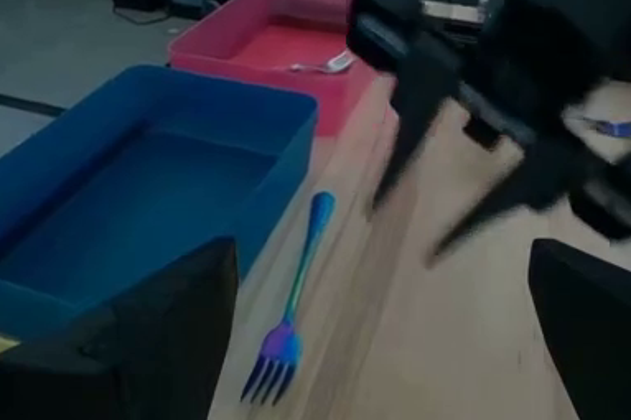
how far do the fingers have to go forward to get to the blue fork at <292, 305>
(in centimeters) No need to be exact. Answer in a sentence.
The fingertips would come level with the blue fork at <292, 305> after a forward move of 21 centimeters.

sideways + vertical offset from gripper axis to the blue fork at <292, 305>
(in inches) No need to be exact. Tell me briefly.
The gripper should go 2 inches left and 6 inches down.

